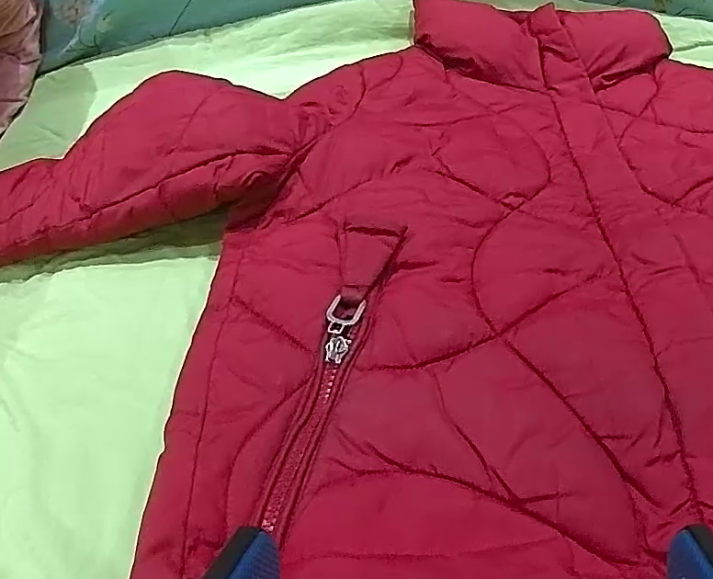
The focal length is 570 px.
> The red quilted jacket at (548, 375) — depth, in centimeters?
Looks like 25.1 centimeters.
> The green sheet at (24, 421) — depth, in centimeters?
Looks like 30.8 centimeters.
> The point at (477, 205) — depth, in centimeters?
Looks like 34.3 centimeters.
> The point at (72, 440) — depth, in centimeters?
Looks like 29.3 centimeters.
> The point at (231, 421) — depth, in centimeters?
Looks like 24.8 centimeters.
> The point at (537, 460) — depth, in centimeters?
Looks like 22.1 centimeters.
